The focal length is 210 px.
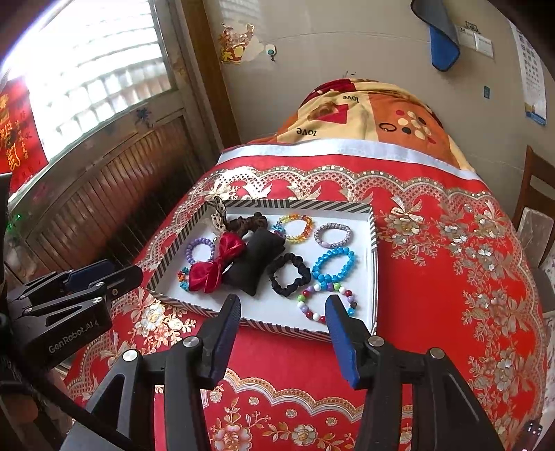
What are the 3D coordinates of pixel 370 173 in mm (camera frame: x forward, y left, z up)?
(404, -193, 152)

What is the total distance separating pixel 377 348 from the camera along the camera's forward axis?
7.1cm

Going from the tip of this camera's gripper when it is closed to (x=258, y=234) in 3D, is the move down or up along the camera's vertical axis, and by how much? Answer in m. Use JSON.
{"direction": "up", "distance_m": 0.054}

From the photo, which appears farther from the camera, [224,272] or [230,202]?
[230,202]

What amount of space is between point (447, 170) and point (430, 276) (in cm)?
29.6

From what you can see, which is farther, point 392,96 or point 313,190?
point 392,96

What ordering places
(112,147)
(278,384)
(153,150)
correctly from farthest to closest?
1. (153,150)
2. (112,147)
3. (278,384)

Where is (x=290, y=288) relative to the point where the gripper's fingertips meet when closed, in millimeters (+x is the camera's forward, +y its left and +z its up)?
(152, -14, -19)

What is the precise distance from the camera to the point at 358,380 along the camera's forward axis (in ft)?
0.204

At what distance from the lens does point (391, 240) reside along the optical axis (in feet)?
1.058

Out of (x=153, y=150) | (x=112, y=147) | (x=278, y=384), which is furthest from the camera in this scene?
(x=153, y=150)

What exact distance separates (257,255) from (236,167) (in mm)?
313

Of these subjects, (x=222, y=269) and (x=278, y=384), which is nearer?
(x=278, y=384)

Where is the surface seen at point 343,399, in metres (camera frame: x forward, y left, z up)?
(0.182, -0.070, -0.168)

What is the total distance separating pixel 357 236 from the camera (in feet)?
1.105

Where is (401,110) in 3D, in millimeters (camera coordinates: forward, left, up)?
(466, -362, 403)

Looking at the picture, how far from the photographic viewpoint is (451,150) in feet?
1.347

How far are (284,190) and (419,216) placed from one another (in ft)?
0.931

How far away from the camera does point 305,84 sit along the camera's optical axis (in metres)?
0.601

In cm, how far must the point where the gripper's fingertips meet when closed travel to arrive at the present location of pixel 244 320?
12.7

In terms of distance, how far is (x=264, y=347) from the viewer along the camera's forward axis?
24.3cm

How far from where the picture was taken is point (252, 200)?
0.398 m

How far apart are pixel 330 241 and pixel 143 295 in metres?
0.347

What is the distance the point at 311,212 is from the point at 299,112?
431 mm

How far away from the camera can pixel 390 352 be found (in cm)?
6.7

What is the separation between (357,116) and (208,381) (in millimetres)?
612

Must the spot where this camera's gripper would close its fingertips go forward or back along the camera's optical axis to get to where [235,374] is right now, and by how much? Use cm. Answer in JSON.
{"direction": "forward", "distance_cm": 9.4}
